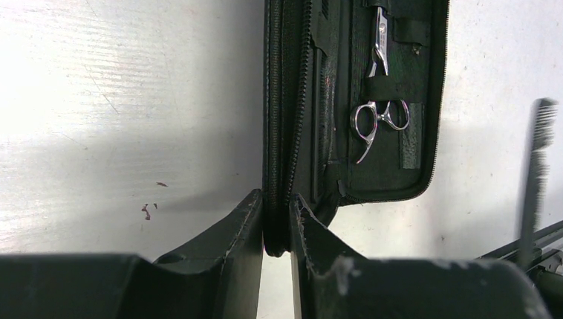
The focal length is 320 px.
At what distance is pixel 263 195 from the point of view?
14.4cm

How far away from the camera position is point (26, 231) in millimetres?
143

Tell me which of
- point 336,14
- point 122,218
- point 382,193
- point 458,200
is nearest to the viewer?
point 122,218

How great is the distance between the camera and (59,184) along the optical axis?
0.148 metres

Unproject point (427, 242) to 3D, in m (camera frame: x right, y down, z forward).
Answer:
(0.140, 0.079, 0.303)

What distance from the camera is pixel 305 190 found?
0.195m

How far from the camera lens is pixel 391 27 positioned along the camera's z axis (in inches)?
9.25

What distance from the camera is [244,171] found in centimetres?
19.6

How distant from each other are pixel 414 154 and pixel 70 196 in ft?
0.768

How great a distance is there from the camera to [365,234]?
0.843 ft

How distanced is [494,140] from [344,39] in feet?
0.809

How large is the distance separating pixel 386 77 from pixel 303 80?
0.346ft

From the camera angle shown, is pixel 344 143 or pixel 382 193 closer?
pixel 344 143

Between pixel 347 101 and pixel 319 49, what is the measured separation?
0.151 ft

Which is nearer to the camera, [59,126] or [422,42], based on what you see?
[59,126]

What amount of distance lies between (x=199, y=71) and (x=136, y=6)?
0.138ft

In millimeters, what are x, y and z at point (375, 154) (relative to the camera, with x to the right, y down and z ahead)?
(70, -4, 239)

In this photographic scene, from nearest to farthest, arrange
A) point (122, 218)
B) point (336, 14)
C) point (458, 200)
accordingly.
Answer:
point (122, 218) < point (336, 14) < point (458, 200)

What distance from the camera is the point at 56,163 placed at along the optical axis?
147 millimetres

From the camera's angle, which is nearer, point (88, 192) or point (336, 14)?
point (88, 192)

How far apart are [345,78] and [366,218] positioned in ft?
0.367

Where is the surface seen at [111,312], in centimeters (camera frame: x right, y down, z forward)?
(-1.7, 1.5, 3.1)

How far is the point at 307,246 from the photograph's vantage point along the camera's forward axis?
8.3cm
